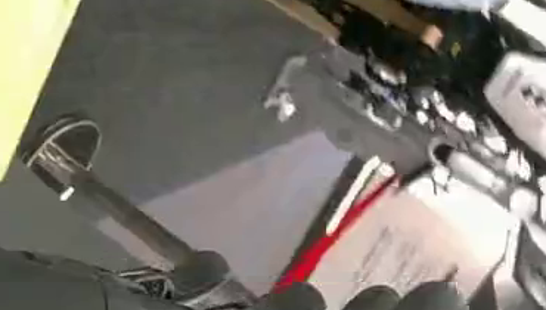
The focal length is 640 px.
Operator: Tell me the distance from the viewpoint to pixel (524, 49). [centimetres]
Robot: 187.9 centimetres
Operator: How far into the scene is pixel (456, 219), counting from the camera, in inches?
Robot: 200.4 inches
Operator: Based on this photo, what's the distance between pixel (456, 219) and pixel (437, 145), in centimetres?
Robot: 321.4 centimetres
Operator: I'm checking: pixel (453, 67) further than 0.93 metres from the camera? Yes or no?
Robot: yes
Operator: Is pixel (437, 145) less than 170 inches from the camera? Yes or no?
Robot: yes
